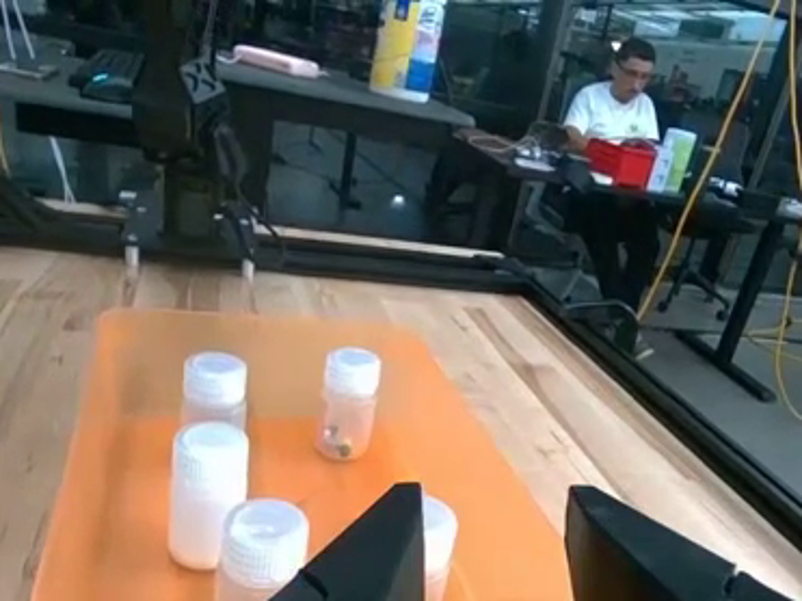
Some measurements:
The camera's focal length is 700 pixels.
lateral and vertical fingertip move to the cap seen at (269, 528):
Left: 73 millimetres, down: 82 millimetres
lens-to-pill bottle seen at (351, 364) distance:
405 millimetres
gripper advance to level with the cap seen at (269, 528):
127 millimetres
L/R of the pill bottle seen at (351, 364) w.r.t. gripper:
Left
